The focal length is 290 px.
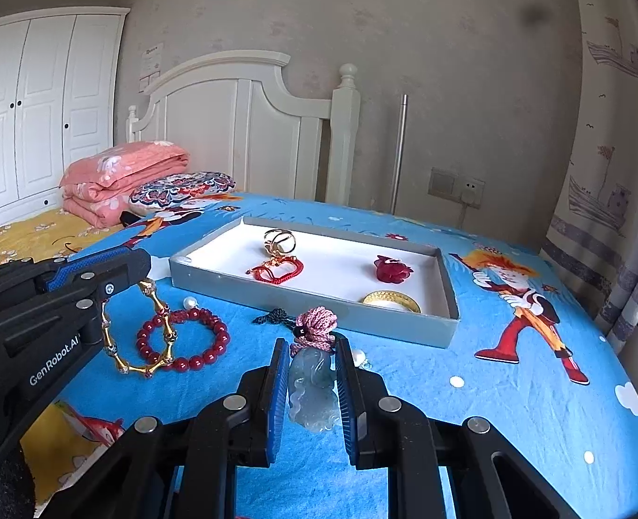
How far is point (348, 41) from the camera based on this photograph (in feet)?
2.600

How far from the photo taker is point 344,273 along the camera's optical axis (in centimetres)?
34.3

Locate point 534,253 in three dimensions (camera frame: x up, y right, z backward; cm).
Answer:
(2.2, 48.8, -52.5)

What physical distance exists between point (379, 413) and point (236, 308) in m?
0.221

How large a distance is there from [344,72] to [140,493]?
100.5cm

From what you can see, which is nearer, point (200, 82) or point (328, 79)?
point (328, 79)

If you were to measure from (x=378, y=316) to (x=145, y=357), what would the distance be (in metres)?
0.195

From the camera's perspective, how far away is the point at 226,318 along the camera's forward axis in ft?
0.830

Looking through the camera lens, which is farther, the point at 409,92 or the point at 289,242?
the point at 409,92

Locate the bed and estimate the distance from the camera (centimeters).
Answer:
(521, 414), 16.1 centimeters

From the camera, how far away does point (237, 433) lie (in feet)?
0.206

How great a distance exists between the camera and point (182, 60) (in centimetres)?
116.0

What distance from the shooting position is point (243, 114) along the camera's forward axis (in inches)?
40.77

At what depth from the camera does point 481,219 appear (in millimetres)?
799

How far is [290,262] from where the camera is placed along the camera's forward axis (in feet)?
1.149

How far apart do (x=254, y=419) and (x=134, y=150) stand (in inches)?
52.39

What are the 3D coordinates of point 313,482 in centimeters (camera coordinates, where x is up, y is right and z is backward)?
(-12.0, -0.2, -12.4)

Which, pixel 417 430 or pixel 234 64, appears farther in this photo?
pixel 234 64
